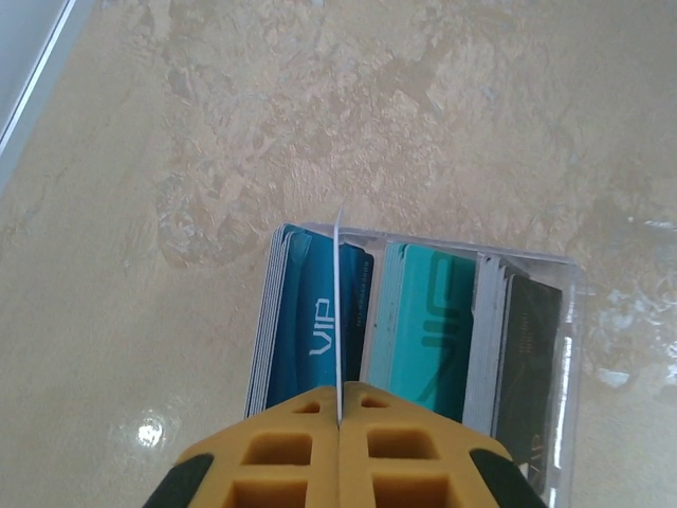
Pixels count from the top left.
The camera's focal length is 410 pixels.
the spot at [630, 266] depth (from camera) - 18.3 centimetres
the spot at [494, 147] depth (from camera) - 20.4 centimetres
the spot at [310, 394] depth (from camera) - 8.5 centimetres
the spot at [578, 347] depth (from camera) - 18.3 centimetres
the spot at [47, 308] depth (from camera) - 25.5 centimetres
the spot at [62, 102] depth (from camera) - 27.5 centimetres
